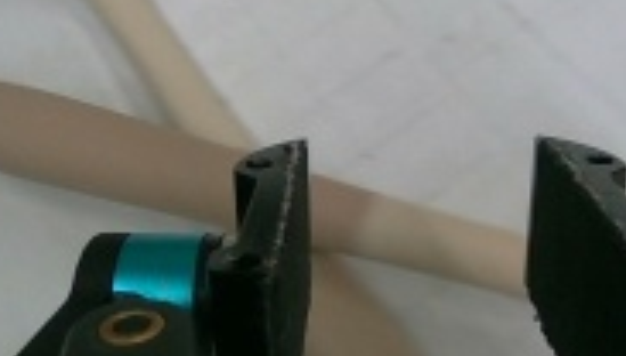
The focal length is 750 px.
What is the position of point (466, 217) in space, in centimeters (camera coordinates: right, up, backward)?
(3.7, -0.9, -17.9)

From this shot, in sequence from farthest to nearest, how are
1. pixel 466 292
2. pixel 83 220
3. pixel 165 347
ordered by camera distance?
pixel 83 220 → pixel 466 292 → pixel 165 347

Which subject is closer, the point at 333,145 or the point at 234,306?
the point at 234,306

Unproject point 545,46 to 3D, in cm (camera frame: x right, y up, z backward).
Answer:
(6.2, 3.5, -19.3)

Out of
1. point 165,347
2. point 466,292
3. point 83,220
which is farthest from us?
point 83,220

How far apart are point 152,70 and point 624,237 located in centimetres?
15.8

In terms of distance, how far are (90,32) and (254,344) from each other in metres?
0.166

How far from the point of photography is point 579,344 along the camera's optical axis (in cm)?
8.9

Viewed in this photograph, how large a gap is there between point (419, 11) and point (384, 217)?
6.4cm

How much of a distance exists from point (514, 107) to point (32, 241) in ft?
0.422

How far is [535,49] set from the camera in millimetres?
193

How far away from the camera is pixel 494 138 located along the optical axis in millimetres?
186

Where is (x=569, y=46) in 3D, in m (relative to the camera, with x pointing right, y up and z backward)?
(0.068, 0.035, -0.192)

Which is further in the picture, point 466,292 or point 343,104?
point 343,104

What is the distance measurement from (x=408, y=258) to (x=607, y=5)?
0.292 feet

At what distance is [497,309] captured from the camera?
17.0 cm

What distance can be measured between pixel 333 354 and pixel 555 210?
88 millimetres

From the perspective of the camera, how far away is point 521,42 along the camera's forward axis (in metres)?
0.195

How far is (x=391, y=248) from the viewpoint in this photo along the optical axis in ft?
0.566

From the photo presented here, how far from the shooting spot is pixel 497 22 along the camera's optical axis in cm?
19.8

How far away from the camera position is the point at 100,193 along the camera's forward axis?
0.609ft

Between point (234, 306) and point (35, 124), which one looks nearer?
point (234, 306)

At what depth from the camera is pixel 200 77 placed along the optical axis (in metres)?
0.206
